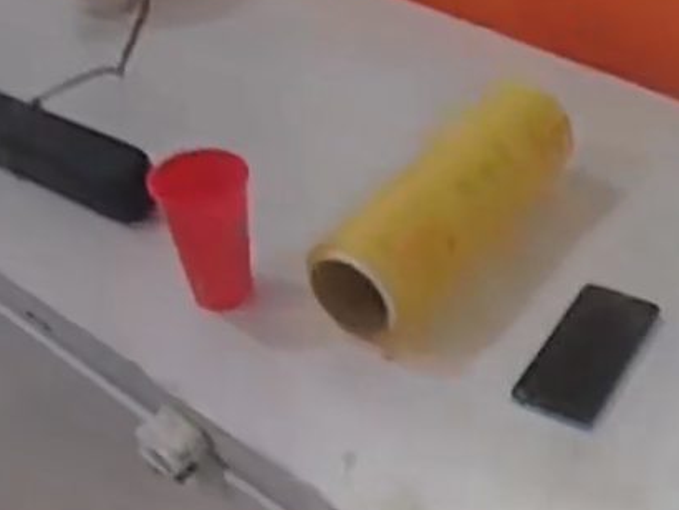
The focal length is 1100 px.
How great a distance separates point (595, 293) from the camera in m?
0.960

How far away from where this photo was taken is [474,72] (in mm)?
1183

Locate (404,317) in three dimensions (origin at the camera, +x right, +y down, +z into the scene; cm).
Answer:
(5.5, 5.2, 92.2)

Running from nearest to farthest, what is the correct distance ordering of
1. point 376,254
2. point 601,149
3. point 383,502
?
point 383,502
point 376,254
point 601,149

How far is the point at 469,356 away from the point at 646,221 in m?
0.209

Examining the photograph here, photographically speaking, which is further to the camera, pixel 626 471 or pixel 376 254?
pixel 376 254

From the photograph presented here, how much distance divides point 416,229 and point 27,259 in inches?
15.24

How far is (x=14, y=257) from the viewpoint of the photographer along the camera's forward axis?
108.6cm

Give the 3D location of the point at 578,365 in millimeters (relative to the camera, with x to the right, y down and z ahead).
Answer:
(201, 92, 914)

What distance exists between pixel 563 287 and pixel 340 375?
0.213 meters

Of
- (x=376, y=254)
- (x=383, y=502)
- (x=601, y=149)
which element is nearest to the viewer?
(x=383, y=502)

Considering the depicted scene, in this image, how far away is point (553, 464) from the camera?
2.794 feet

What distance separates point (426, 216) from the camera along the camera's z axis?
0.943m

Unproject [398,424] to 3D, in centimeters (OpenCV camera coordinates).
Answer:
(4.7, 13.6, 88.1)

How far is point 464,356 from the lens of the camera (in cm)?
92.0

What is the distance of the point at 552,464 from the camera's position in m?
0.851

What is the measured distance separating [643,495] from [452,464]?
5.82 inches

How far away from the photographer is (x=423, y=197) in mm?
948

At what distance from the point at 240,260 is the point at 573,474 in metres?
0.345

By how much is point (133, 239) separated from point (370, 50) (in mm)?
318

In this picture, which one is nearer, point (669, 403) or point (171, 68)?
point (669, 403)

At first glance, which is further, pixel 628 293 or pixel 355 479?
pixel 628 293

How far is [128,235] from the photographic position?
107.9cm
